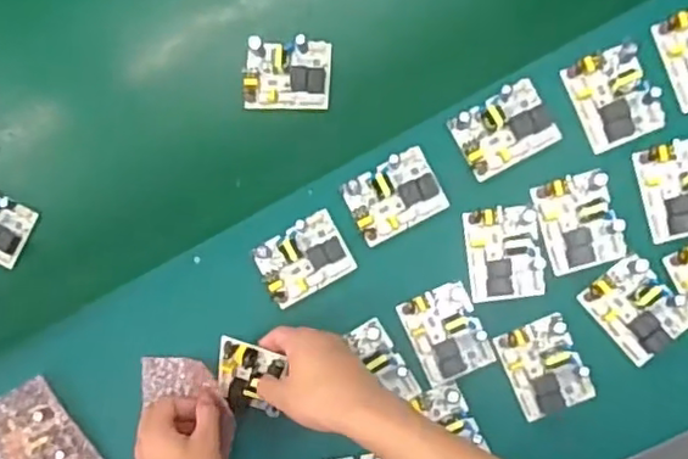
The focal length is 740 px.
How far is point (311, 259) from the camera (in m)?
0.669
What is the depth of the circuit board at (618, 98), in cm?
63.5
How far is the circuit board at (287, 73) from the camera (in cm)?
69.8
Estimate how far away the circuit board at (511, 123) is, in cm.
64.9
